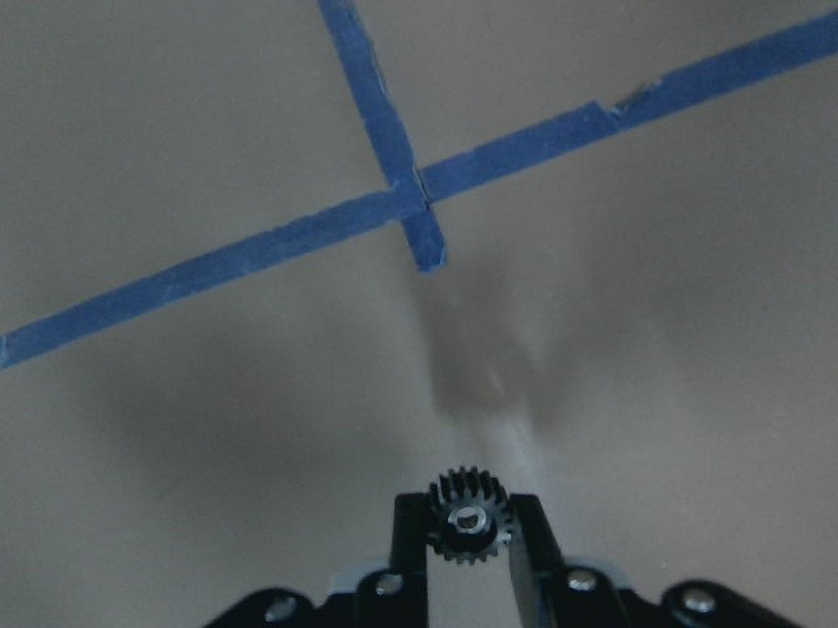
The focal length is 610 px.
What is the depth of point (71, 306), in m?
0.187
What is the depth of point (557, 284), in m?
0.171
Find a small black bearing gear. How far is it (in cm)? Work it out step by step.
Location: (469, 503)
Opposite edges: (470, 469), (470, 563)
Size in pixels = 563 − 469 = 94 px
Physical size ≈ 2.3 cm
Distance = focal length × physical size / size in pixels = 610 × 2.3 / 94 = 14.9 cm
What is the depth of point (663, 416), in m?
0.178
